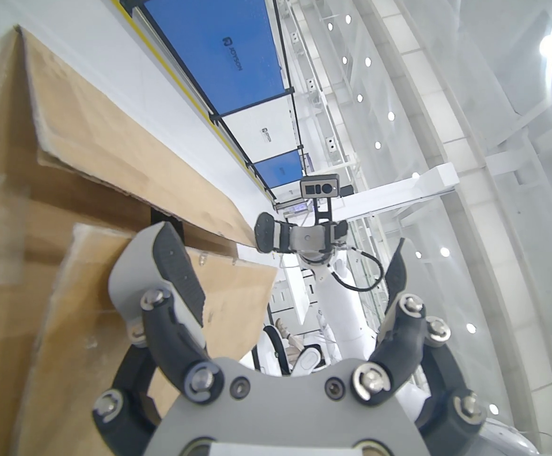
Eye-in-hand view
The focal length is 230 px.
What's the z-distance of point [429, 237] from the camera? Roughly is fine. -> 5.4 m
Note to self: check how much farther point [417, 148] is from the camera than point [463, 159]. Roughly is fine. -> 0.9 m
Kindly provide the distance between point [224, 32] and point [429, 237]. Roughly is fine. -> 5.9 m
